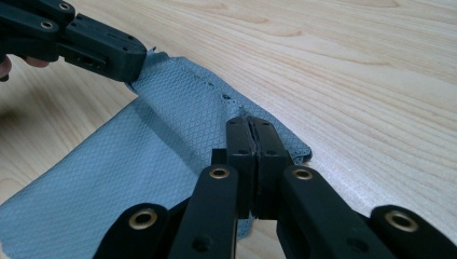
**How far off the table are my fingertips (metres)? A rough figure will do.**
About 0.03 m.

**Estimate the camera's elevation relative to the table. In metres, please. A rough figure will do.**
About 0.13 m.

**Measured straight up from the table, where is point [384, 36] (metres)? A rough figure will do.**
About 0.00 m.

